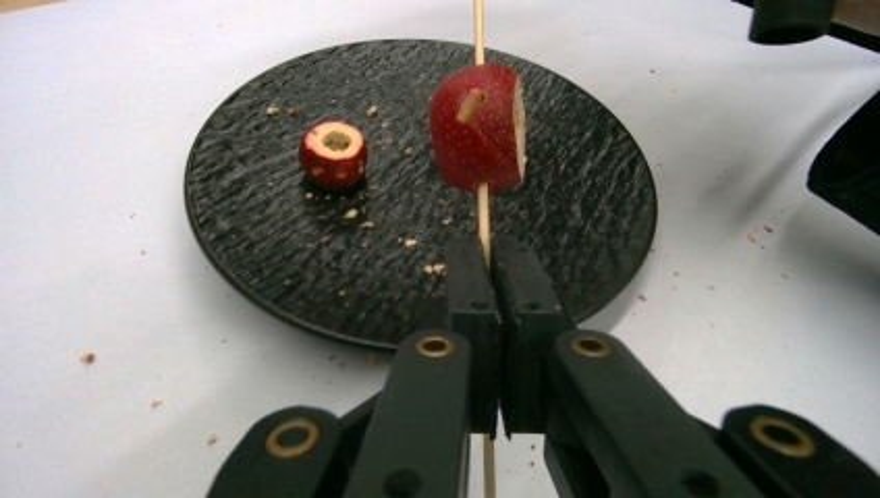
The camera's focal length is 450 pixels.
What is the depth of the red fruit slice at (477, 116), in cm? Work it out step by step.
Actual size ≈ 2.4 cm
Edge pixels: (477, 67), (477, 185)
Size in the image = 185 − 67 = 118 px
Depth = focal length × actual size ÷ size in the image = 450 × 2.4 ÷ 118 = 9.2 cm
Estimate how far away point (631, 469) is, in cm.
4.8
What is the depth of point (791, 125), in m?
0.288
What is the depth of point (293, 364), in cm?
16.1
